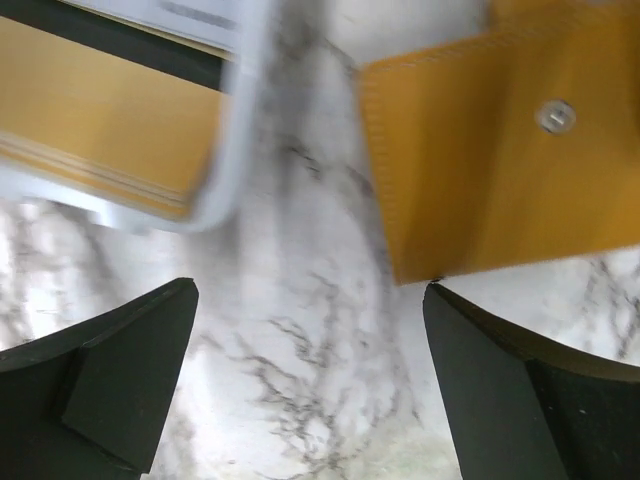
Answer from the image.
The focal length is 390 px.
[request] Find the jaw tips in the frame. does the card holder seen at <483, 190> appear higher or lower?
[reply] Higher
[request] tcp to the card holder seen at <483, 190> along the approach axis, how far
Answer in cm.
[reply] 0.6 cm
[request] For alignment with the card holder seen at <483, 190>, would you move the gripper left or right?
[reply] Right
